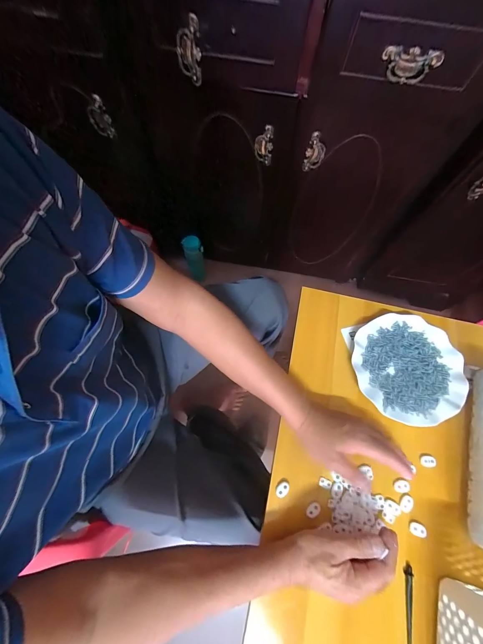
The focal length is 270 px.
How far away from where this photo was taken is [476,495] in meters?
0.38

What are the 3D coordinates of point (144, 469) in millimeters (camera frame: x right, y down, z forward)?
(-172, 260, 471)

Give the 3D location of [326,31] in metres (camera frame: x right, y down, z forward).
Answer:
(0.130, -0.446, 0.409)

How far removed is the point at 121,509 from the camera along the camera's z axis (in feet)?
1.44

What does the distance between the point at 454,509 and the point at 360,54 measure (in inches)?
27.63

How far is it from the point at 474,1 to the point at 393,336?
48.3cm

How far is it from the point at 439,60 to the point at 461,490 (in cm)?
65.0

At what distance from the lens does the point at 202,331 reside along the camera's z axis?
1.196 ft

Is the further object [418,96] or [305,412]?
[418,96]

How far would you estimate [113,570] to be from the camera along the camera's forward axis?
29.4 centimetres

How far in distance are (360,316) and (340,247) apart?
1.493ft

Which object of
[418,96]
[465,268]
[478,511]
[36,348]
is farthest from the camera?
[465,268]

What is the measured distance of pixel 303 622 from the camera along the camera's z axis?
1.317 feet

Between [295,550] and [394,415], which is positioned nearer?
[295,550]

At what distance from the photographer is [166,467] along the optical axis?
48.1 cm

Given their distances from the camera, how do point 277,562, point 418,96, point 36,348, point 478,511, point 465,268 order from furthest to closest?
1. point 465,268
2. point 418,96
3. point 478,511
4. point 277,562
5. point 36,348

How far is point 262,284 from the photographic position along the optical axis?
1.650 feet

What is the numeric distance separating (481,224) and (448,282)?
0.791ft

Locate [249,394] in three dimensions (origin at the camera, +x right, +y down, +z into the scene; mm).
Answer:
(26, 241, 882)

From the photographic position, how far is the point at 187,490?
469mm

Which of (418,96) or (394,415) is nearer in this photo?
(394,415)

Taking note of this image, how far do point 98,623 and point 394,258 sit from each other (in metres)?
1.00

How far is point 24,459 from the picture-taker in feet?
0.70
